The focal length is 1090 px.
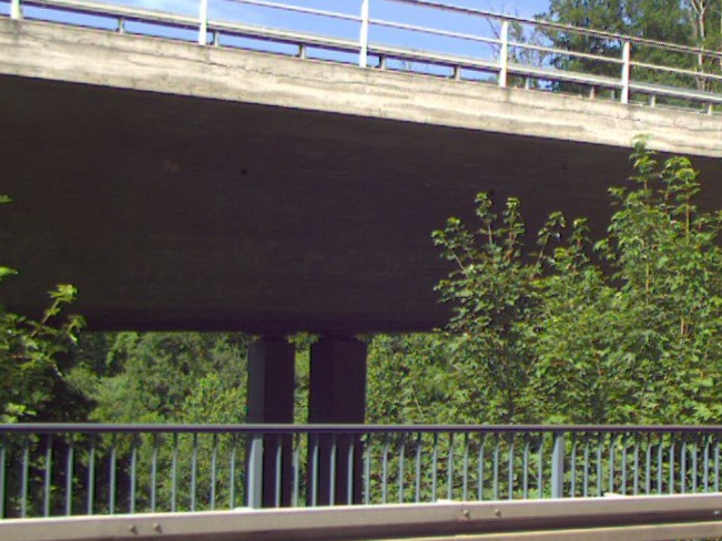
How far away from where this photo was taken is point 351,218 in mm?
20230

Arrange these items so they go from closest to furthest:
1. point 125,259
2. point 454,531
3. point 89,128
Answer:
point 454,531 → point 89,128 → point 125,259

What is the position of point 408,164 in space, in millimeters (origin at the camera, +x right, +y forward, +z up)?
(883, 20254, 1834)

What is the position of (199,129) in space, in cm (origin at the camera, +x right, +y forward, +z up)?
(-253, 1752, 210)

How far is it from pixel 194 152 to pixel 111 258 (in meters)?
2.24

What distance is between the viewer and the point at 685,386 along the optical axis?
1114cm

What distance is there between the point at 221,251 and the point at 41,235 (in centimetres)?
304

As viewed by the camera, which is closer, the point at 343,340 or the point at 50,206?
the point at 50,206

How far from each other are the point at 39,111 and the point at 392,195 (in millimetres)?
6646

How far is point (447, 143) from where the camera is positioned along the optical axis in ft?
61.3

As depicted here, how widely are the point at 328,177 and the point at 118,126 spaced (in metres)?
4.09

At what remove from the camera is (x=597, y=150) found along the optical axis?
764 inches

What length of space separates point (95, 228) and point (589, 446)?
35.5 feet

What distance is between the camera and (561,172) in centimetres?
2110

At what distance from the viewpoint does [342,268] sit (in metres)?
20.6

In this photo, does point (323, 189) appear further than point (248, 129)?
Yes

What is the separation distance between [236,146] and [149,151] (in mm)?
1462

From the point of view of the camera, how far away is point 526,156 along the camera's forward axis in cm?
1984

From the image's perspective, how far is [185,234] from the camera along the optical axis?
19076 mm

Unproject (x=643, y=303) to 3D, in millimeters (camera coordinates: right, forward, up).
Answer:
(2974, 11357, -329)

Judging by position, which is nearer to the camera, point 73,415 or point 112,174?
point 73,415

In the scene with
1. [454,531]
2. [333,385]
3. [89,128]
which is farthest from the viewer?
[333,385]

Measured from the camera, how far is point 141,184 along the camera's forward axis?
60.4ft
